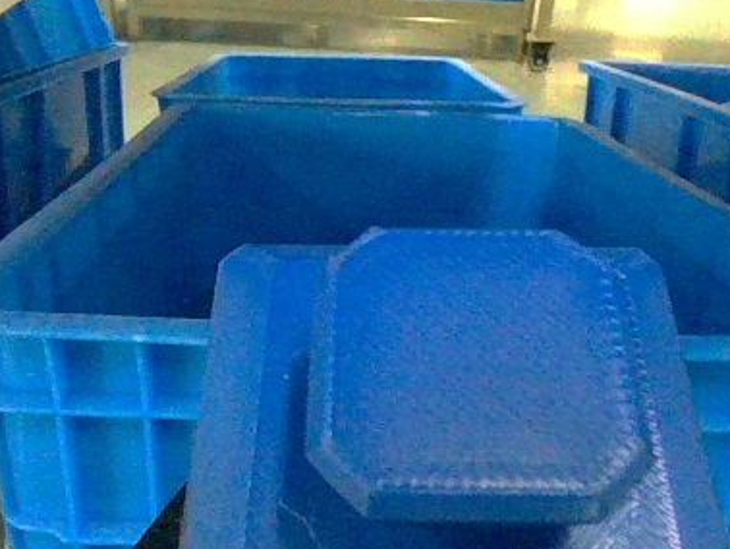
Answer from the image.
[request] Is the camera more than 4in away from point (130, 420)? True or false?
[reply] True.
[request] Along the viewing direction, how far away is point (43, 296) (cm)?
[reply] 28.8cm.
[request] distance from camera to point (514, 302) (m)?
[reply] 0.068m.
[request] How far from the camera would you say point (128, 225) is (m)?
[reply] 0.422m.
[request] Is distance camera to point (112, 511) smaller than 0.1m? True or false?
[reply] False.
